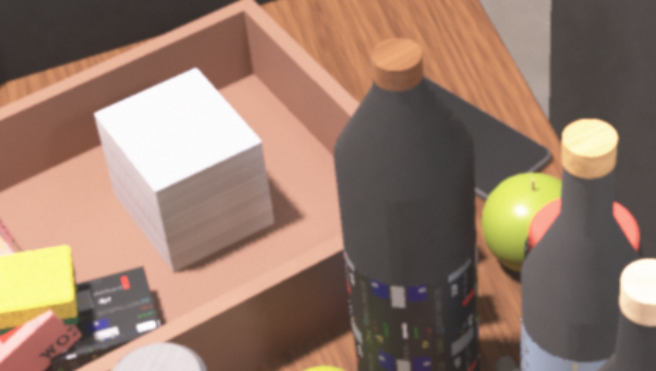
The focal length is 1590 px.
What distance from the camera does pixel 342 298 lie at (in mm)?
1188

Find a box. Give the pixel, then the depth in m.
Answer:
(186, 168), 1.200 m

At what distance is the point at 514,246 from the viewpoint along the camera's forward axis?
46.51 inches

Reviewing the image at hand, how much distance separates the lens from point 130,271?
47.81 inches

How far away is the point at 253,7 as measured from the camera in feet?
4.476

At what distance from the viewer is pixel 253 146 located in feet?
3.981

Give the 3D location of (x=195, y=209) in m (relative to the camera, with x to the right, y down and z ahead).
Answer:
(-0.102, 0.018, 1.220)

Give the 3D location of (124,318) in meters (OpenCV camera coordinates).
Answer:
(-0.151, 0.098, 1.181)

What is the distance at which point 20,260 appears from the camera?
1169mm

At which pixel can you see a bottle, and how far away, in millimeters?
(411, 246), 990 millimeters

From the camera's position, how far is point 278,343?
3.863 feet

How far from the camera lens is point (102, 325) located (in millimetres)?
1178
